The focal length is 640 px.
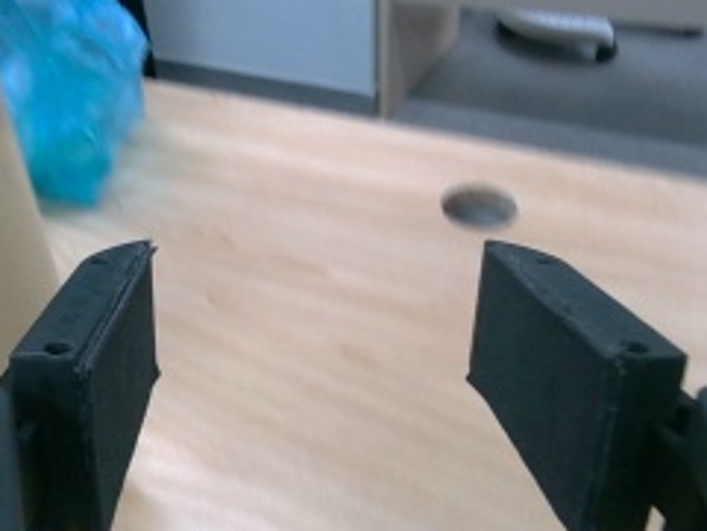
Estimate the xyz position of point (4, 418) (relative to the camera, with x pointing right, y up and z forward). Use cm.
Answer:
(-3.5, -1.6, 6.0)

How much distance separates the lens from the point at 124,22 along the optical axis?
1.438 feet

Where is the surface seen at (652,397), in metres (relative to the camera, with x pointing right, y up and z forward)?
(0.033, -0.015, 0.076)

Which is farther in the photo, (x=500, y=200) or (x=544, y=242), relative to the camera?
(x=500, y=200)

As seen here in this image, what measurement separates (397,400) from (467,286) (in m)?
0.094

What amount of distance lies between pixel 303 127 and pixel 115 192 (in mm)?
167

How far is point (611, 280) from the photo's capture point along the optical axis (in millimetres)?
391

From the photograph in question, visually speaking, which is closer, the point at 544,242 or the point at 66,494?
the point at 66,494

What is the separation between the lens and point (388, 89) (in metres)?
1.690

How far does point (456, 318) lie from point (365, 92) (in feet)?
4.649

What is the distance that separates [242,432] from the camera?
31.0 centimetres

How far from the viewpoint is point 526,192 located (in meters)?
0.458

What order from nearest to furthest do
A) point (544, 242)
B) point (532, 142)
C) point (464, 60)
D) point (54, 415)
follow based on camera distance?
1. point (54, 415)
2. point (544, 242)
3. point (532, 142)
4. point (464, 60)

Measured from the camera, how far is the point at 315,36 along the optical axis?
165.1 centimetres

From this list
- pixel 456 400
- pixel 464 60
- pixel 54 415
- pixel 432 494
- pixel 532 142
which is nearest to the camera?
pixel 54 415

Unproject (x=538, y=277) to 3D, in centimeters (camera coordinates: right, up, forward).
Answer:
(2.5, -0.2, 9.4)

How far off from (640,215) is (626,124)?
1351 millimetres

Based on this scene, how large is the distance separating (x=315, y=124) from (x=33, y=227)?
0.366 m

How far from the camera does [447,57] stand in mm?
1990

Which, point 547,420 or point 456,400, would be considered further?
point 456,400

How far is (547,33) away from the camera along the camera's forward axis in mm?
1917

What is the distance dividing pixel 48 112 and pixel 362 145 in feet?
0.781

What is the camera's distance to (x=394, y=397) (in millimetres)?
326
